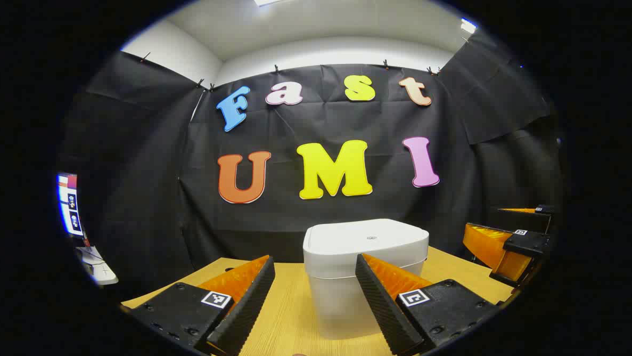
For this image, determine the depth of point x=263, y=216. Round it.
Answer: 29 in
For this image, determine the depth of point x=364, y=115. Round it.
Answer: 33 in
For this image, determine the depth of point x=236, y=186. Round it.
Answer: 31 in
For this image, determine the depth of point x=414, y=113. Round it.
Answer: 32 in
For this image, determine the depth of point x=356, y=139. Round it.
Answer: 32 in
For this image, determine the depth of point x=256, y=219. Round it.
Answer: 28 in
